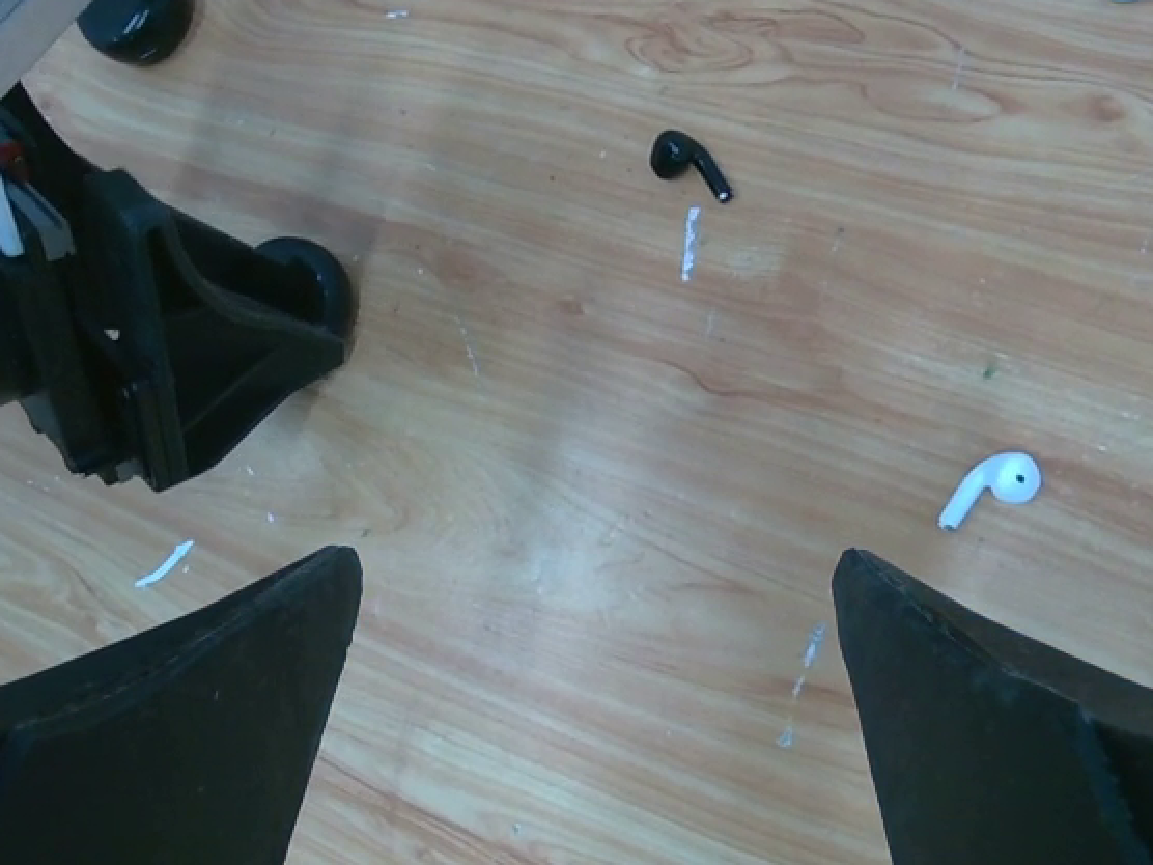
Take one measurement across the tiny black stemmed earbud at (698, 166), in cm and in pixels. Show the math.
True span ≈ 2.8 cm
Edge pixels: (651, 147), (724, 177)
Span in pixels = √((724 − 651)² + (177 − 147)²) = 79 px
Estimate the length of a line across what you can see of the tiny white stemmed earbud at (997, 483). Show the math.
True span ≈ 2.8 cm
Edge pixels: (948, 502), (1037, 469)
Span in pixels = √((1037 − 948)² + (502 − 469)²) = 95 px
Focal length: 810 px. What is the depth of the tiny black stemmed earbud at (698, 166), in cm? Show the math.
Depth = focal length × true span / span in pixels = 810 × 2.8 / 79 = 28.7 cm
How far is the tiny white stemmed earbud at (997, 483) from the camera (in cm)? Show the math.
Depth = focal length × true span / span in pixels = 810 × 2.8 / 95 = 23.9 cm
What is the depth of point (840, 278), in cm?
26.8
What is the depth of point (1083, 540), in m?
0.24
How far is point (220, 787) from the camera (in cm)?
10.1
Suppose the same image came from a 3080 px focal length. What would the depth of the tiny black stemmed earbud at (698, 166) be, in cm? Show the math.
Depth = focal length × true span / span in pixels = 3080 × 2.8 / 79 = 109.2 cm
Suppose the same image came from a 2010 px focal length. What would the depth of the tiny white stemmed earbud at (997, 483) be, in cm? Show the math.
Depth = focal length × true span / span in pixels = 2010 × 2.8 / 95 = 59.2 cm
